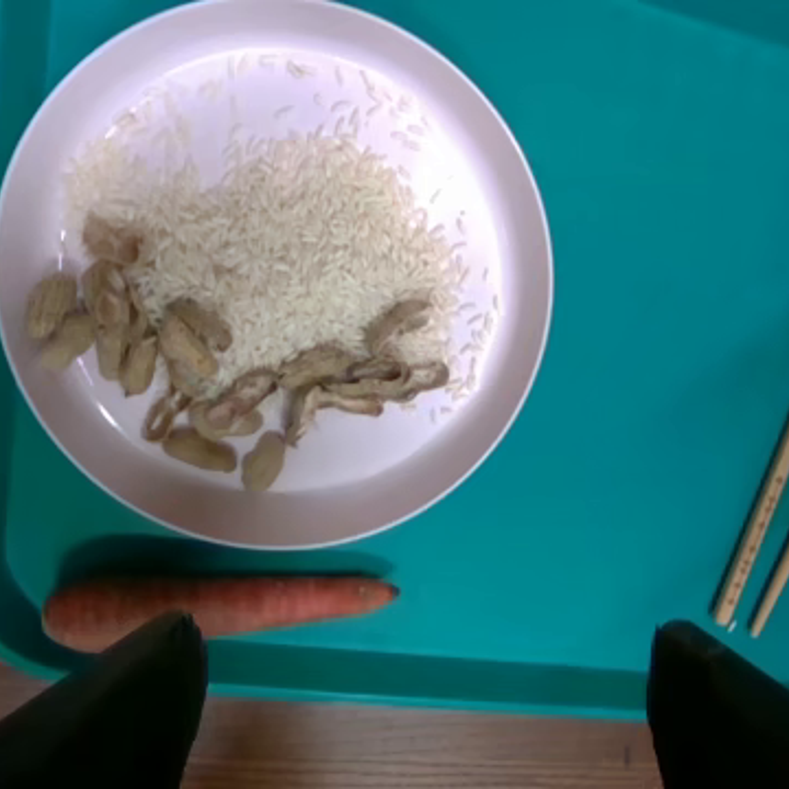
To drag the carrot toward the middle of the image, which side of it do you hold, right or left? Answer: right
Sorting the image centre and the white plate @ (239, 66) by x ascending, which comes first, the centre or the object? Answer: the object
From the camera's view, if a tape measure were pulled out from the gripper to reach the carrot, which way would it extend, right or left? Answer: left
